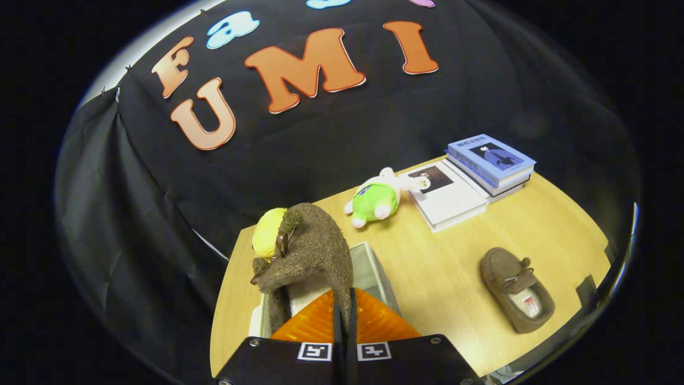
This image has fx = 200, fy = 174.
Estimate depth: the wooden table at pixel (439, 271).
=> ~34.6 cm
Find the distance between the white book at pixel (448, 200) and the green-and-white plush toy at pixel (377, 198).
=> ~18.6 cm
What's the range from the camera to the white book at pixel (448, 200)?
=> ~46.0 cm
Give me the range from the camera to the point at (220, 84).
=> ~52.3 cm
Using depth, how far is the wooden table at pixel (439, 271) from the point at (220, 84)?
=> ~91.5 cm
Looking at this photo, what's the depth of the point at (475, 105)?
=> ~63.5 cm
